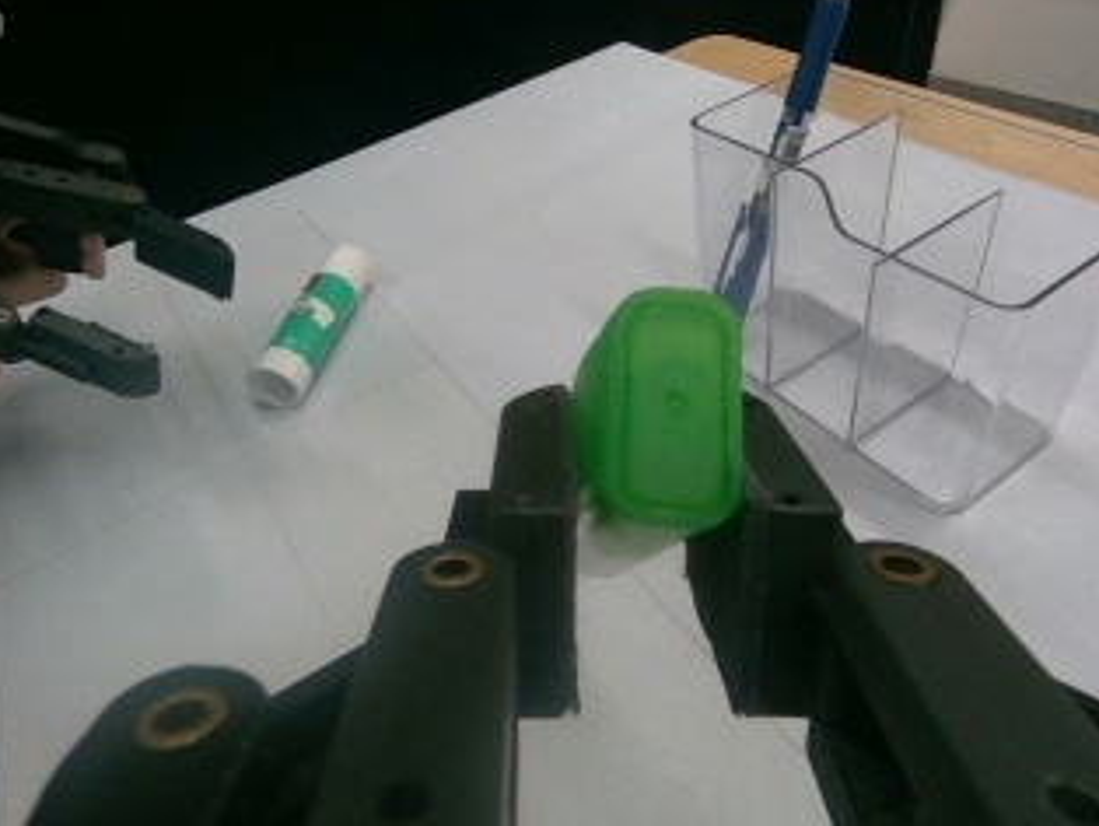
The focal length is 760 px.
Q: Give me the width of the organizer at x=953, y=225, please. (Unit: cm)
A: 13.4 centimetres
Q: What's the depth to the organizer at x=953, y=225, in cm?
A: 23.3 centimetres
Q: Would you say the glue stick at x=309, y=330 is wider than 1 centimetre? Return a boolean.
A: True
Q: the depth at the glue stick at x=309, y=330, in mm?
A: 351 millimetres
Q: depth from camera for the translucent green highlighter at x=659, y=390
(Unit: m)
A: 0.084 metres
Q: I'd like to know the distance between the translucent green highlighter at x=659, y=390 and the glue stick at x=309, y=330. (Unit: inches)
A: 11.7 inches
